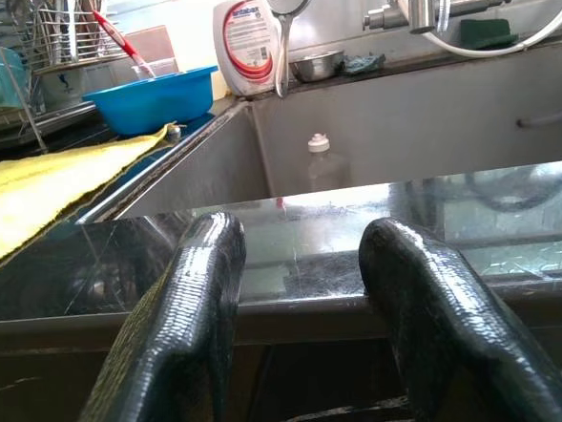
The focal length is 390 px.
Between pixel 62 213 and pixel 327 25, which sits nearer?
pixel 62 213

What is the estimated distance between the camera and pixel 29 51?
48.7 cm

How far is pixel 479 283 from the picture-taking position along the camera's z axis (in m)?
0.064

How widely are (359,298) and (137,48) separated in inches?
25.48

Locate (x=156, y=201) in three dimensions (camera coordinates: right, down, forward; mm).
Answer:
(-96, -7, 298)

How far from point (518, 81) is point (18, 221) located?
0.584 metres

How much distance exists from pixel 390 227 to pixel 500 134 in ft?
1.827

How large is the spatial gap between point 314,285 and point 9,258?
17.3cm

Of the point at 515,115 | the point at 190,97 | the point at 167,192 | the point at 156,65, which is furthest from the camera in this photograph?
the point at 156,65

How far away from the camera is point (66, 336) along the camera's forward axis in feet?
0.445

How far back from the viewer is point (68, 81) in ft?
1.903

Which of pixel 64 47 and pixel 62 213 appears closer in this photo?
pixel 62 213

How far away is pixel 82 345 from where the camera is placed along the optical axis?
135mm

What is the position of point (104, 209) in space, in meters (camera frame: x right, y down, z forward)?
(-0.114, -0.001, 0.248)

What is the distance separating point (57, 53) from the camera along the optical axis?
1.587 ft

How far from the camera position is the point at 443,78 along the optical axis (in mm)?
523

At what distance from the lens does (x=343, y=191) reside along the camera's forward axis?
0.581ft

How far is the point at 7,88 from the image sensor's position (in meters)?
0.480

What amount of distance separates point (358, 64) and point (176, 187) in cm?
33.8

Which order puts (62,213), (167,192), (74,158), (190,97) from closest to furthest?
1. (62,213)
2. (167,192)
3. (74,158)
4. (190,97)

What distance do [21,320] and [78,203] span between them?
13.1 centimetres

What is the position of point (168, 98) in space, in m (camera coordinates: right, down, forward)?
(-0.129, -0.129, 0.438)

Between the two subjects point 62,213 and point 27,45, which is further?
point 27,45
